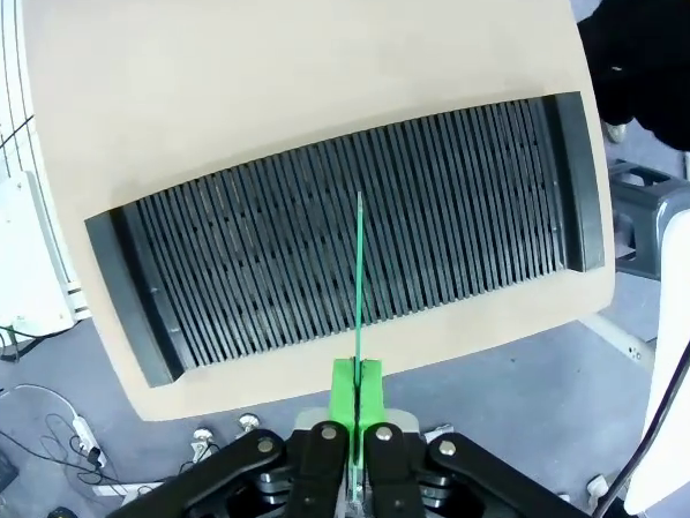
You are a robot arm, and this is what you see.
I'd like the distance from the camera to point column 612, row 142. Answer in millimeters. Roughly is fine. Approx. 1248 millimetres
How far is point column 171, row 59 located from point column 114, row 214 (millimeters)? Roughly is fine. Approx. 158 millimetres
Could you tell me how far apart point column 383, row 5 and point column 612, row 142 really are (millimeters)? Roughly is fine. Approx. 1317 millimetres
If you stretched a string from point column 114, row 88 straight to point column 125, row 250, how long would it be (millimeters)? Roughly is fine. Approx. 167 millimetres
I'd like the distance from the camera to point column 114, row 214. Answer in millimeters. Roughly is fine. Approx. 339 millimetres
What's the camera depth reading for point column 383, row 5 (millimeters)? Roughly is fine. Approx. 342 millimetres
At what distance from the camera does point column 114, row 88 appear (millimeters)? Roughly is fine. Approx. 346 millimetres
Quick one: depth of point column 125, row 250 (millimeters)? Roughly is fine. Approx. 346 millimetres
